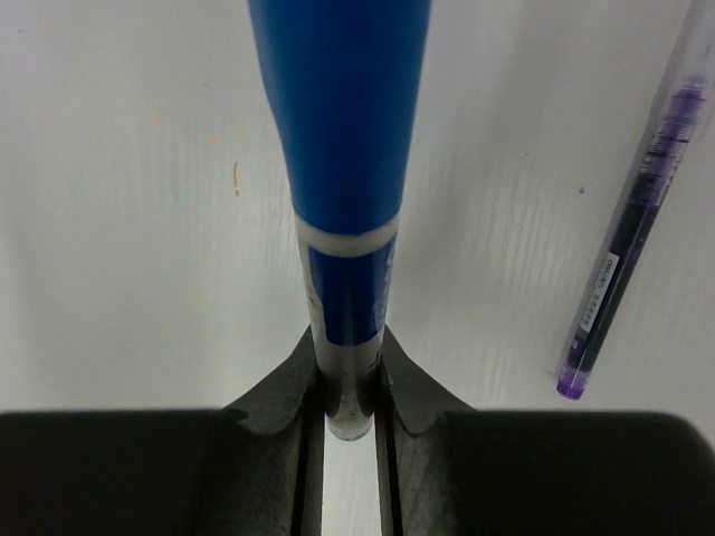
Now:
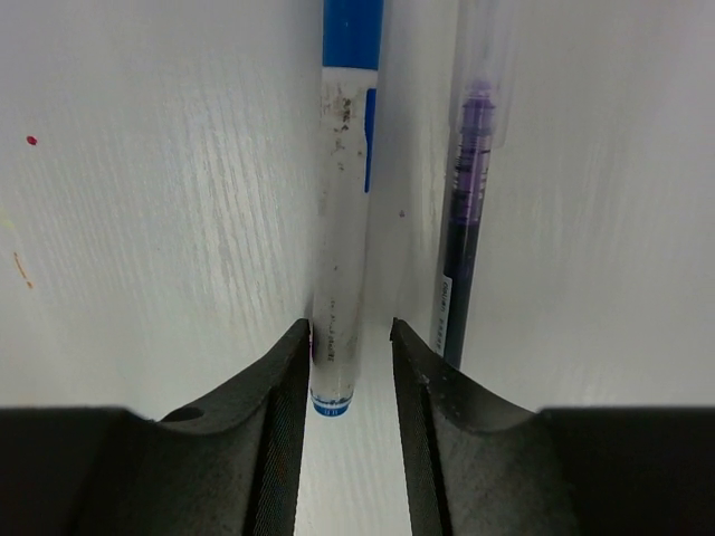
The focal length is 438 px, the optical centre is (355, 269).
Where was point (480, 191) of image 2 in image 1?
[669, 178]
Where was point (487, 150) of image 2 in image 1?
[686, 140]
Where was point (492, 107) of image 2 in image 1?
[702, 100]
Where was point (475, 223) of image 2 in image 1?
[655, 207]
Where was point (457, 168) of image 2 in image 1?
[650, 153]
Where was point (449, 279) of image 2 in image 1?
[616, 257]
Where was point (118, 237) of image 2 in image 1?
hidden
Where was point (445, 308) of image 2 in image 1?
[603, 285]
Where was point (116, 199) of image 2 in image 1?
hidden
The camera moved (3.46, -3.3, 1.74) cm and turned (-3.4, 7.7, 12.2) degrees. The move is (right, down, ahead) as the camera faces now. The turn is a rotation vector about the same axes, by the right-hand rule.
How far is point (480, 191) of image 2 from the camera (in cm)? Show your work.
Same point in image 1: (669, 178)
Lens distortion: small
Corrected for the turn = (669, 178) rotated by (3.4, -7.7, -12.2) degrees = (566, 104)
Shift in y = 104 − 191 = -87 px
Pixels from centre = 104 − 269 = -165 px
Depth = (focal length × move down − pixels from centre × move ahead) / shift = (438 × (-3.3) − (-165) × 1.74) / (-87) = (-1445.4 − (-287.1)) / (-87) = -1158.3 / (-87) = 13.3 cm
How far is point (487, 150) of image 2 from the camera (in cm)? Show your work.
Same point in image 1: (686, 140)
Lens distortion: small
Corrected for the turn = (686, 140) rotated by (3.4, -7.7, -12.2) degrees = (574, 66)
Shift in x = 574 − 487 = 87 px
Pixels from centre = 574 − 355 = 219 px
Depth = (focal length × move right − pixels from centre × move ahead) / shift = (438 × 3.46 − 219 × 1.74) / 87 = (1515.48 − 381.06) / 87 = 1134.42 / 87 = 13.0 cm
